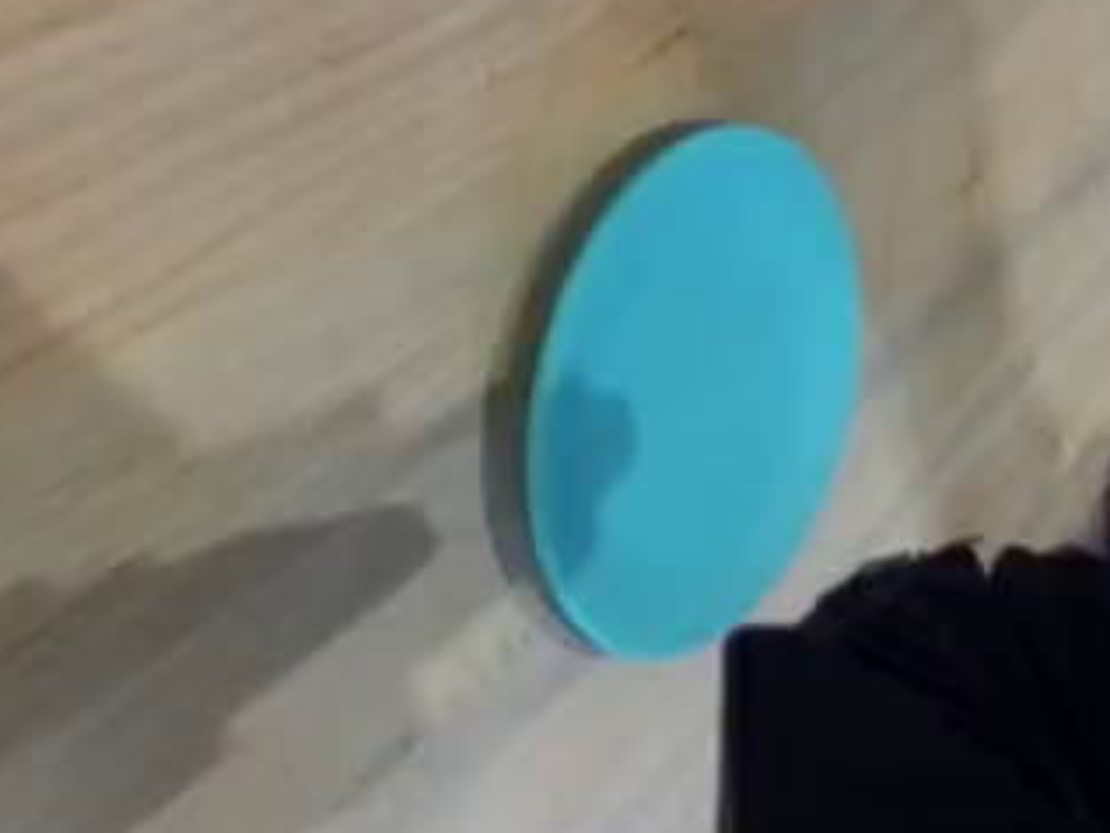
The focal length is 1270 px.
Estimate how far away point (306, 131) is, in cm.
18.7
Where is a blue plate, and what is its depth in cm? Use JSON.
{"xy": [698, 351], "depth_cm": 27.1}
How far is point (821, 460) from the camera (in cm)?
31.7
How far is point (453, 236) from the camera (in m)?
0.21
